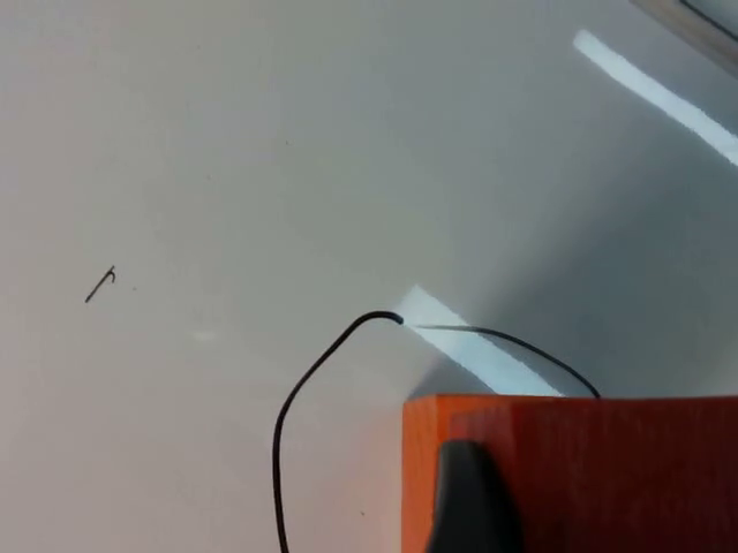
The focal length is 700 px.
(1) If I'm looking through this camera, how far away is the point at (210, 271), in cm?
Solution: 21.4 cm
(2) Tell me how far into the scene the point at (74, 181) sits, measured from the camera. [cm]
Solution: 21.4 cm
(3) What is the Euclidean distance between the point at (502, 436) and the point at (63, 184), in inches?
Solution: 6.5 in
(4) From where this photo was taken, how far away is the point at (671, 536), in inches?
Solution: 3.9 in
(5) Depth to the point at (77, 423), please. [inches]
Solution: 7.9 in
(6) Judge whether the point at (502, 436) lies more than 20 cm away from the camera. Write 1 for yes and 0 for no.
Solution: 0
